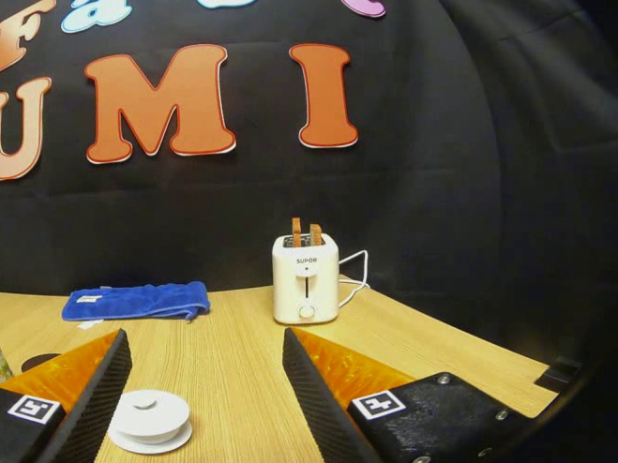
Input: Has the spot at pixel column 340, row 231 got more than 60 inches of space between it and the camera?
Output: no
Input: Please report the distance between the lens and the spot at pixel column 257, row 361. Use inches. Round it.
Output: 16 inches
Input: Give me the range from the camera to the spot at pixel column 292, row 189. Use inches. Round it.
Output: 28 inches
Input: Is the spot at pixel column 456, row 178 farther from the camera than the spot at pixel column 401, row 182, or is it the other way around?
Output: the spot at pixel column 401, row 182
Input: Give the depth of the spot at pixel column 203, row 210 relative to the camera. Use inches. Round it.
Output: 26 inches
